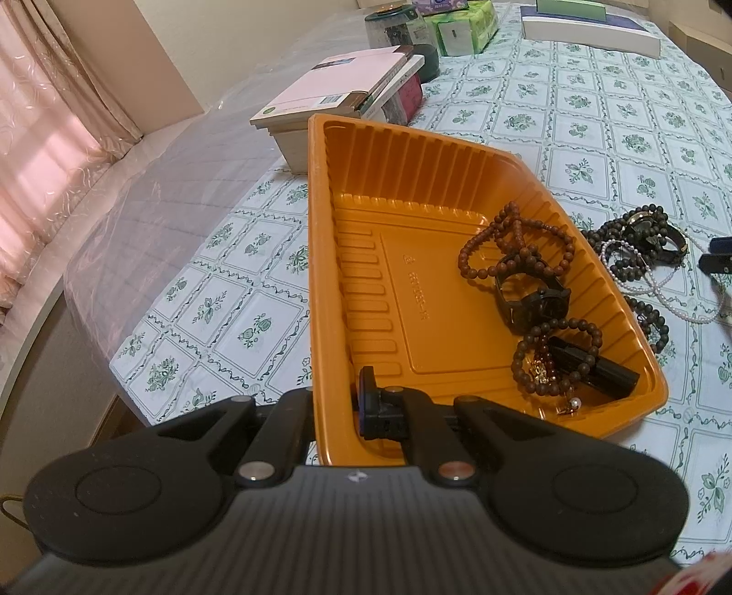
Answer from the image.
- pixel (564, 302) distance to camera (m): 0.21
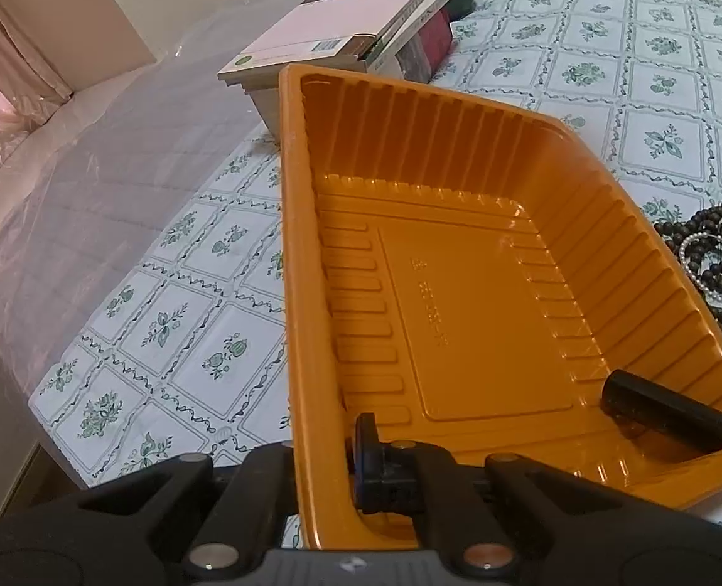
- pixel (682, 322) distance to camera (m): 0.19
